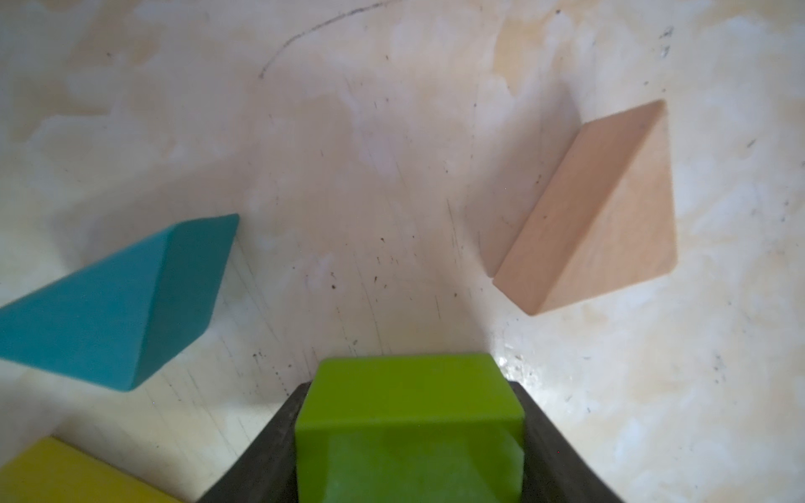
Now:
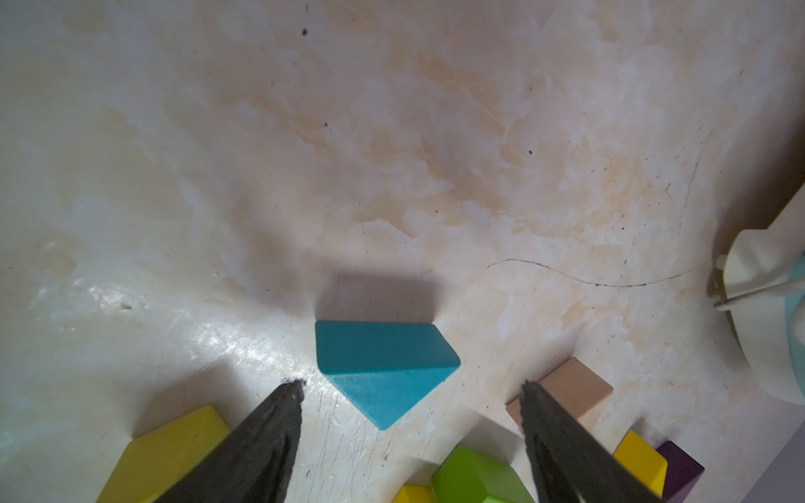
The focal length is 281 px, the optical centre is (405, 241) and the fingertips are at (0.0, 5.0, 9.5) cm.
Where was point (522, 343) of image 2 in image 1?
[439, 162]
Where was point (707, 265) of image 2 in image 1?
out of view
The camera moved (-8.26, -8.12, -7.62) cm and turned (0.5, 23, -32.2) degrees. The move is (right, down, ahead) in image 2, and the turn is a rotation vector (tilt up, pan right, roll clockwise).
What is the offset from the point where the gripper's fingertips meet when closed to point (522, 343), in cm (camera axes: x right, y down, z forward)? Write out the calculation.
Same point in image 1: (439, 162)
Lens distortion: small
Corrected for the turn = (439, 162) rotated by (-0.5, -23, 32.2) degrees = (367, 163)
Parallax in y = 163 − 343 = -180 px
Pixels from centre = 163 − 241 = -78 px
Depth = (focal length × move down − pixels from centre × move ahead) / parallax = (281 × (-8.12) − (-78) × (-7.62)) / (-180) = (-2281.72 − 594.36) / (-180) = -2876.08 / (-180) = 16.0 cm
Right of the camera ≈ 6.6 cm
Down from the camera ≈ 5.4 cm
Offset = (right, down, depth) − fingertips = (6.6, 5.4, 16.0) − (0.0, 5.0, 9.5) = (6.6, 0.4, 6.5) cm
Would closing now pinch that exact spot? no
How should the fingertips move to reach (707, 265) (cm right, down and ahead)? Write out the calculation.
Same point in image 1: out of view, so can't triangulate
Depth by eye ≈ 21.7 cm
Right of the camera = (x − centre x) × depth / focal length = (707 − 405) × 21.7 / 281 = 23.3 cm
Down from the camera = (y − centre y) × depth / focal length = (265 − 241) × 21.7 / 281 = 1.9 cm
Offset = (right, down, depth) − fingertips = (23.3, 1.9, 21.7) − (0.0, 5.0, 9.5) = (23.3, -3.1, 12.2) cm
Would closing now pinch that exact spot? no
